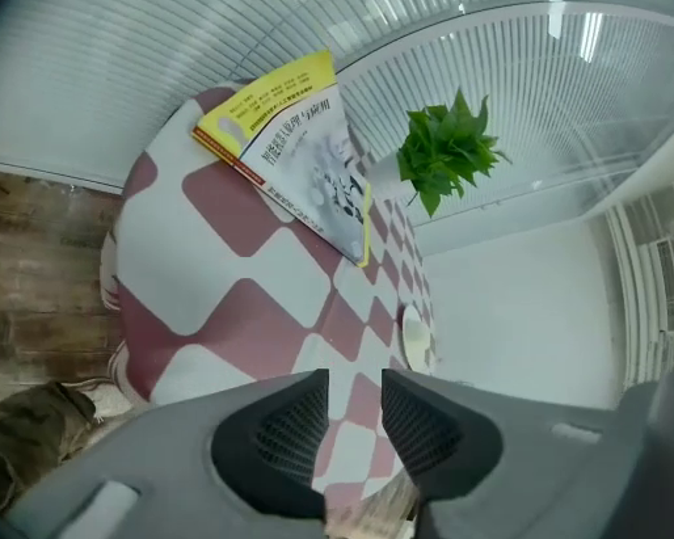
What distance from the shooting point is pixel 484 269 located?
191.7 cm

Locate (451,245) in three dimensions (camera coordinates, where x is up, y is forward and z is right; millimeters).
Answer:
(272, 1938, 1248)

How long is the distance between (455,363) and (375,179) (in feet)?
8.635

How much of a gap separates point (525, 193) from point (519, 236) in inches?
47.21

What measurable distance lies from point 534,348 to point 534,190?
1946 millimetres

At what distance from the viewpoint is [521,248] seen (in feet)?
5.452

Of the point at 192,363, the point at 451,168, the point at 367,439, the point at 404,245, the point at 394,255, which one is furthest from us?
the point at 404,245

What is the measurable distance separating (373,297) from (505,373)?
107.62 inches

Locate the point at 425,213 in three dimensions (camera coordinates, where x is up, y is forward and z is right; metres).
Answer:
(0.352, 1.110, 0.533)

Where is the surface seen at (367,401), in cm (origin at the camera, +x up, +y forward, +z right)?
(-17.6, 22.9, 3.7)

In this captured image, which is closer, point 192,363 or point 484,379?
point 192,363

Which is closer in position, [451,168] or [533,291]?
[451,168]

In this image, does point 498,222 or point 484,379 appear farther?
point 484,379

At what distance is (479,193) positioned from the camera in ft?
2.945

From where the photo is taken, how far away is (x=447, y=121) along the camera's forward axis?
24.3 cm

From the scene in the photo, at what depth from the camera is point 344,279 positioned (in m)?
0.260

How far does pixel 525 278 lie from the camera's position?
164.2 cm

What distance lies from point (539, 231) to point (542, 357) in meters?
1.513

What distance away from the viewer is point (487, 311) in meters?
1.897

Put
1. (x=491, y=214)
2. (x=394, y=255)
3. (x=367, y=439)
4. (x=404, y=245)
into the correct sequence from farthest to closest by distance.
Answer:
(x=491, y=214) > (x=404, y=245) > (x=394, y=255) > (x=367, y=439)

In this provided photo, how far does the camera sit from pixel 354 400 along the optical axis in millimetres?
211

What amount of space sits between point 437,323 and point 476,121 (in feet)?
8.047

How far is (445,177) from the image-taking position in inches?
13.70
